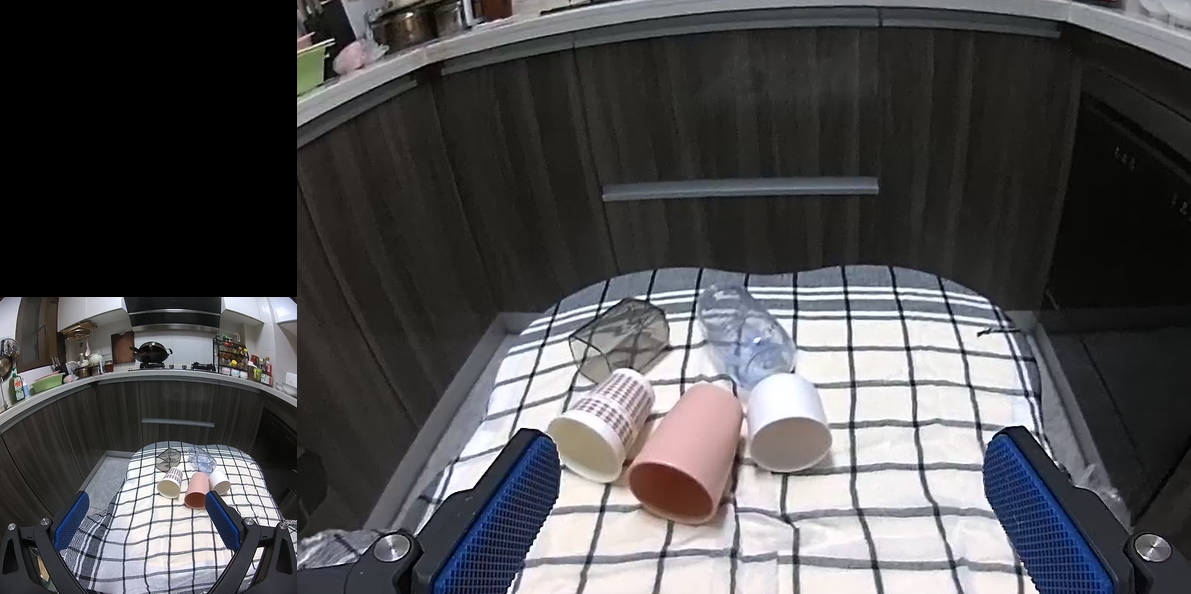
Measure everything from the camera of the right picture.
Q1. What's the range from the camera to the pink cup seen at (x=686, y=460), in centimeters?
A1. about 38.5 centimeters

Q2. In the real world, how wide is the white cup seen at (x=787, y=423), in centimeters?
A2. about 6.6 centimeters

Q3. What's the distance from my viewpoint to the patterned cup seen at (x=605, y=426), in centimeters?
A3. about 42.7 centimeters

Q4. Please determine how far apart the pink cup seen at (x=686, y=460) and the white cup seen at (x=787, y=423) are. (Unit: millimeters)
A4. about 88 millimeters

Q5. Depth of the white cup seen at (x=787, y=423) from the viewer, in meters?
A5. about 0.423 meters

